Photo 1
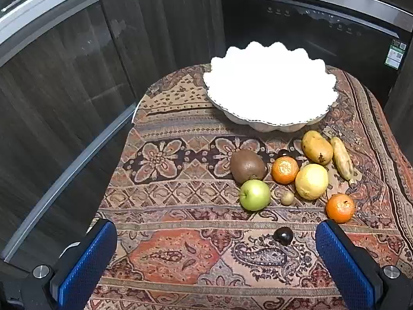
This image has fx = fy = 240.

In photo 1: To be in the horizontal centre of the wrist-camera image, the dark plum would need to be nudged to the left.
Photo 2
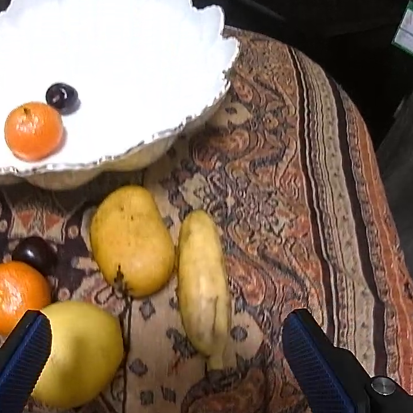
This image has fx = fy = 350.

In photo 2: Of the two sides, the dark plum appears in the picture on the left.
